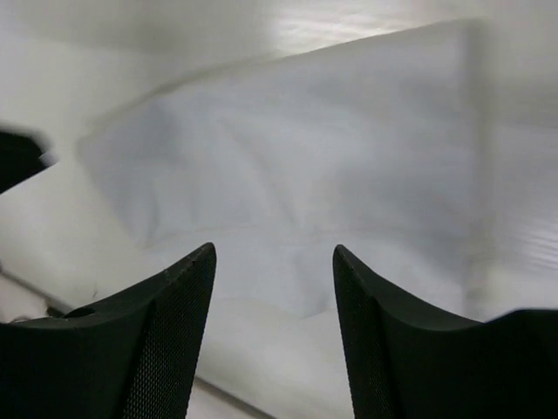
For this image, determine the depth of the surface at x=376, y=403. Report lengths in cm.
7.7 cm

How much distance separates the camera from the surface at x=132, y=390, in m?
0.071 m

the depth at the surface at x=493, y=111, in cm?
17.7 cm

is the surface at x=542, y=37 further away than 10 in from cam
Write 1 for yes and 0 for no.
0

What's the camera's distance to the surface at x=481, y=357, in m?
0.041 m

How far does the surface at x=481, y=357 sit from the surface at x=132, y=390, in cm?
6.7 cm

